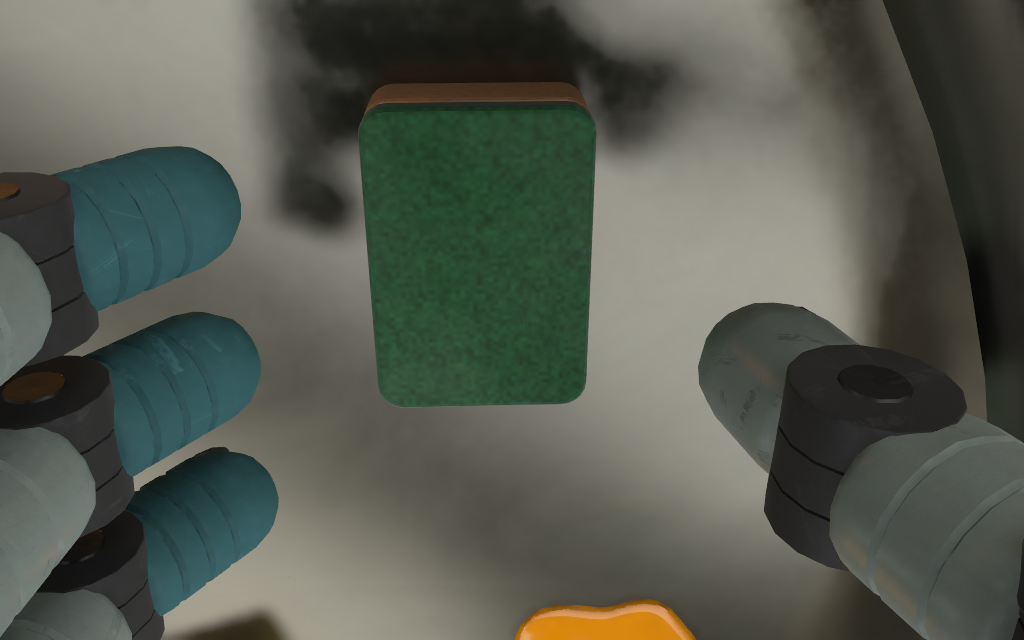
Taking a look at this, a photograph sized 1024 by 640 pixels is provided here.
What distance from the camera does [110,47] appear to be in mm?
263

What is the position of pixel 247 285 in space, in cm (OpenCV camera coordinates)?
(-8.7, -1.1, 29.9)

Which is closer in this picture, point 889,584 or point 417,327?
point 889,584

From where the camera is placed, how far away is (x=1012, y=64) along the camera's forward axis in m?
0.23

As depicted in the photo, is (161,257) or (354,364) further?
(354,364)

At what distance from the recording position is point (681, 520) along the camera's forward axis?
1.153ft

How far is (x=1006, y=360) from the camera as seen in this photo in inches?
12.92

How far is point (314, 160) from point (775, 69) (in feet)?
0.47

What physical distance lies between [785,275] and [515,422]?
0.349ft

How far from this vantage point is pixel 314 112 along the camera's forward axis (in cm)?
27.4

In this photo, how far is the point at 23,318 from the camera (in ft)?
0.45

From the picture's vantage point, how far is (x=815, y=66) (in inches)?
10.78

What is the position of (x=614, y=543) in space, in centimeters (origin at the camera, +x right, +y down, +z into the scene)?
(4.0, 8.7, 35.5)

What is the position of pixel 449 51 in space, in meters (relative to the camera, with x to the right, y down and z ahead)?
(-0.018, -0.079, 0.268)

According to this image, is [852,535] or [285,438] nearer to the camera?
[852,535]

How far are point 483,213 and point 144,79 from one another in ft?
0.35

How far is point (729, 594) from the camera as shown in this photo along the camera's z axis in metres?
0.37

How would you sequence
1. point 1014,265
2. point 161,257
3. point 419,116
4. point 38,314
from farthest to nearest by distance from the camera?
point 1014,265, point 419,116, point 161,257, point 38,314

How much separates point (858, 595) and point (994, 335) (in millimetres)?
119

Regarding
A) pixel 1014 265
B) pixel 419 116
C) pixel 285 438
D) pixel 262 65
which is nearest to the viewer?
pixel 419 116

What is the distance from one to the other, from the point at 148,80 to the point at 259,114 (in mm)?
33

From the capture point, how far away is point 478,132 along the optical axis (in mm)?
246

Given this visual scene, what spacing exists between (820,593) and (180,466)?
270 millimetres
